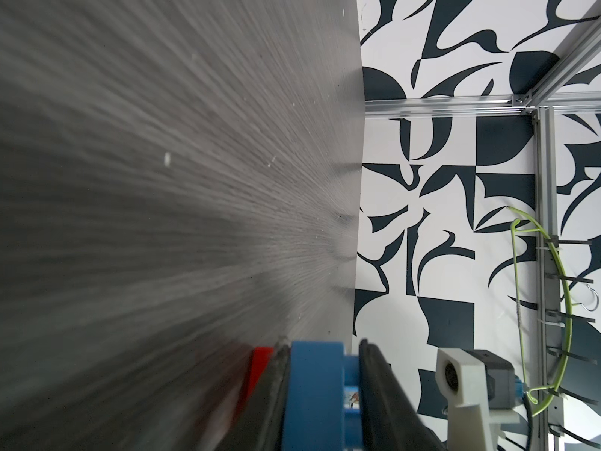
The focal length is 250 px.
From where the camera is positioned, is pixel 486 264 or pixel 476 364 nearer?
pixel 476 364

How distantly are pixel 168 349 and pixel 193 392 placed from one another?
0.063ft

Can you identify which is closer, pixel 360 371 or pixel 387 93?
pixel 360 371

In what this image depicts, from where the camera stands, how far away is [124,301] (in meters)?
0.054

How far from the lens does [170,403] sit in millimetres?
68

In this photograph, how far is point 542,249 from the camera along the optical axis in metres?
0.534

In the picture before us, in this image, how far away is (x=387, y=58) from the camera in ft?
1.742

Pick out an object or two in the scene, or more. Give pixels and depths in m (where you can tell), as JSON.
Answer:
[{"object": "blue brick", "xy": [313, 394], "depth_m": 0.080}, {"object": "red brick", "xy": [261, 361]}]

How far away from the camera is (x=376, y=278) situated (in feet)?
2.160

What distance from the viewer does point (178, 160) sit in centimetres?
6.3

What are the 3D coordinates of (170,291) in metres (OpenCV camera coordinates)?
(-0.031, 0.015, 0.065)

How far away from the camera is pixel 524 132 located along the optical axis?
59.2 cm

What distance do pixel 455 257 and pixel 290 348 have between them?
654 mm

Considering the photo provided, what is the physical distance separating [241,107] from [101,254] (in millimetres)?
60

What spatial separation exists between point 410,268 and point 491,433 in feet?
1.643

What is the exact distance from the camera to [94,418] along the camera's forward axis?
0.050m

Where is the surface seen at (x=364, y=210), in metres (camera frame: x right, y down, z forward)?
(0.181, -0.040, 0.689)

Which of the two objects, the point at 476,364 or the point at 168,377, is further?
the point at 476,364
